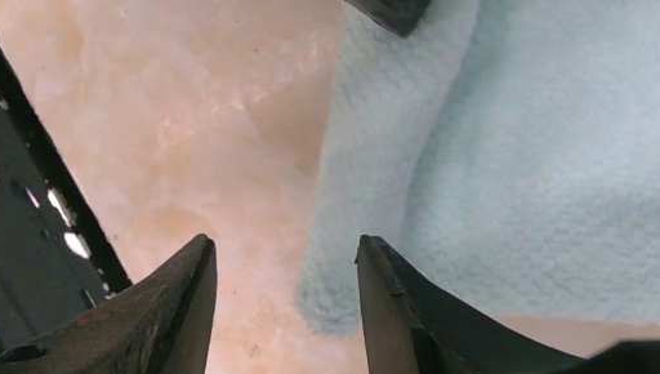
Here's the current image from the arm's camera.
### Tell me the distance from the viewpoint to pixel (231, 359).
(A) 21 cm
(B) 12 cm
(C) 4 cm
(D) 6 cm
A

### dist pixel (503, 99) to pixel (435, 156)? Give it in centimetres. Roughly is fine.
3 cm

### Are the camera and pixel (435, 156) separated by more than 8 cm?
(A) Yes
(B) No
A

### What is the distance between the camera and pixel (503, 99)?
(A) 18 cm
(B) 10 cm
A

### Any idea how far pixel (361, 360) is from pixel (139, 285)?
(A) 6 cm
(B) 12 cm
B

